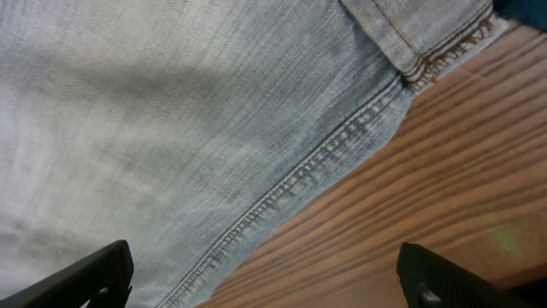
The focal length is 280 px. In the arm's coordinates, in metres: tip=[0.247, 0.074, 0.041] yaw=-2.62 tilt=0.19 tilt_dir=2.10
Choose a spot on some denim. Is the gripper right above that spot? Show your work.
Denim: pixel (194, 109)
Where the gripper would land: (271, 161)
Offset right in the picture ≈ -0.034 m
Offset up in the picture ≈ 0.029 m
Picture right, in the arm's axes = (cos(yaw), sin(yaw)) = (cos(-2.62), sin(-2.62)) = (-0.867, -0.498)
Picture up, in the arm's axes = (-sin(yaw), cos(yaw)) = (0.498, -0.867)
Move = offset right × picture right + offset up × picture up = -0.034 × (-0.867, -0.498) + 0.029 × (0.498, -0.867) = (0.044, -0.008) m
Target = tip + move = (0.247, 0.074) + (0.044, -0.008) = (0.291, 0.066) m
Distance to move = √(0.044² + (-0.008)²) = 0.045 m
Lined up (within 0.02 m)? 0.045 ≥ 0.02, so no
